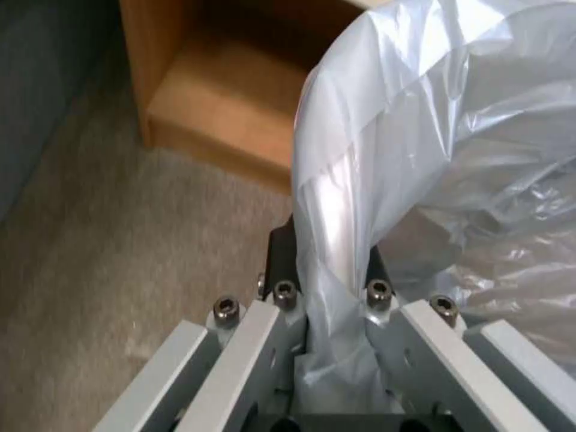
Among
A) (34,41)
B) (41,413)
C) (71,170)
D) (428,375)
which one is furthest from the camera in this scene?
(71,170)

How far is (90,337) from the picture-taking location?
14.36 inches

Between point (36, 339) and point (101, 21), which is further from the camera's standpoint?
point (101, 21)

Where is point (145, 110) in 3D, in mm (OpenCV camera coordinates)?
(-214, -117, 437)

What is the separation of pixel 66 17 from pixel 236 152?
0.935ft

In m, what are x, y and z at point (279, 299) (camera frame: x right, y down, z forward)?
(-0.003, 0.021, 0.100)

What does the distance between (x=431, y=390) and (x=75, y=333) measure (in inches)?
16.70

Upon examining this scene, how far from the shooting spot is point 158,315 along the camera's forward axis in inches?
15.60

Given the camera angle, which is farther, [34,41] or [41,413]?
[34,41]

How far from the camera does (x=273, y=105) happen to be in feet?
1.68

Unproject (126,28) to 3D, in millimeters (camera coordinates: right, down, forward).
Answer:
(-195, -168, 349)

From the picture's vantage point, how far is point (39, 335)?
1.154 ft

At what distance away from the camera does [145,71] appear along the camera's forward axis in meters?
0.41

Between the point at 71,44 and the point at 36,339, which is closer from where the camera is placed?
the point at 36,339

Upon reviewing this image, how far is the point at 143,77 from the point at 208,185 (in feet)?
0.50

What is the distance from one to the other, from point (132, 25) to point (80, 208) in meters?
0.21

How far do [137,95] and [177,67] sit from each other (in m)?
0.10

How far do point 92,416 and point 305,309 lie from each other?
0.37m

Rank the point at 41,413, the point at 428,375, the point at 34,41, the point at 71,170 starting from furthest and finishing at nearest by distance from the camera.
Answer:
the point at 71,170 → the point at 34,41 → the point at 41,413 → the point at 428,375

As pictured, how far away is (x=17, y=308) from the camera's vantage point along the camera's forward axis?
1.167 ft

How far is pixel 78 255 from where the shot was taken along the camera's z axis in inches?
15.59

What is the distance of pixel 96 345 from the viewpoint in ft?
1.19

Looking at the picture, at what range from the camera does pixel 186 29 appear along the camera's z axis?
0.51 m
